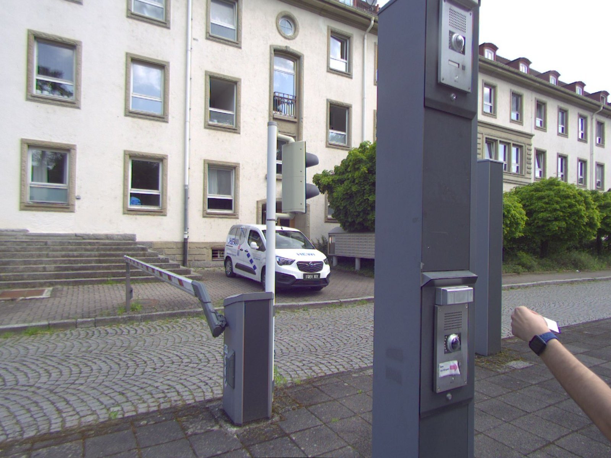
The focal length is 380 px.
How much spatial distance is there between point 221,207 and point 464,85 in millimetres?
14915

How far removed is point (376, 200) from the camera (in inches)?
53.0

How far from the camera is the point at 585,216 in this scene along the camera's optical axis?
18921 millimetres

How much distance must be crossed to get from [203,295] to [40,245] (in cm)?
553

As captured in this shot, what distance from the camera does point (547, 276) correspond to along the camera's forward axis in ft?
50.9

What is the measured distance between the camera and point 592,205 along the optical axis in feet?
71.8

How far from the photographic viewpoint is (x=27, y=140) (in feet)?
39.8

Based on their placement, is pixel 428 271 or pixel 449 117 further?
pixel 428 271

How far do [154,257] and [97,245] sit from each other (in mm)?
1691

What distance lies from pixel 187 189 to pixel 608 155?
3638cm

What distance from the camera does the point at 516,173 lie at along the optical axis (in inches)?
1027

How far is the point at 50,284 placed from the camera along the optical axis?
954 centimetres

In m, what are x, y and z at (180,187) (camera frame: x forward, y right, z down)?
(14.67, -4.95, -1.58)

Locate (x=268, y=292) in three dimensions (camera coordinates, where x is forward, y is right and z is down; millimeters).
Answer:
(9964, -996, 1628)

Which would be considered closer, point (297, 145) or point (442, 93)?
point (442, 93)

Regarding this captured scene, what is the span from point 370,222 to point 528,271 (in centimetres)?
1809

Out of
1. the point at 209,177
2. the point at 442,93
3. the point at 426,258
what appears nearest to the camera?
the point at 442,93

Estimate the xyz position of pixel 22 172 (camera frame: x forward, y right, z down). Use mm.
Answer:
(12048, -9249, -1773)

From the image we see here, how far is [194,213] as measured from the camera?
49.1 ft

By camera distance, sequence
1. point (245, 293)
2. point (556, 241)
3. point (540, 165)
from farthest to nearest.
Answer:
1. point (540, 165)
2. point (556, 241)
3. point (245, 293)

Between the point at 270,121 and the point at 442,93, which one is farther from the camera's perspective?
the point at 270,121

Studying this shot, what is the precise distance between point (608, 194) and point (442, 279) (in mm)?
16554

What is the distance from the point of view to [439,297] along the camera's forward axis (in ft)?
34.7
